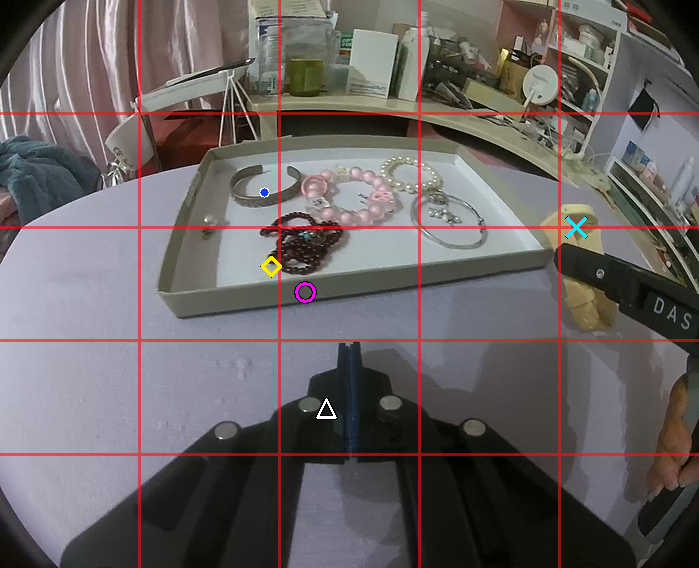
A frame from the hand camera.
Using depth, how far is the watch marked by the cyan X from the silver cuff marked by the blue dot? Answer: 248 millimeters
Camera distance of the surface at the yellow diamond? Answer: 171 millimeters
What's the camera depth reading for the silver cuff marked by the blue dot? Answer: 222 millimeters
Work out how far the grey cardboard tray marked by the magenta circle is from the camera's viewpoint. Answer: 147 millimeters
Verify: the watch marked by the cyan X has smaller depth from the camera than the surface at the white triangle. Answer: Nope
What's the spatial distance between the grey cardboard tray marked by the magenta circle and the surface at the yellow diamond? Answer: 40 millimeters
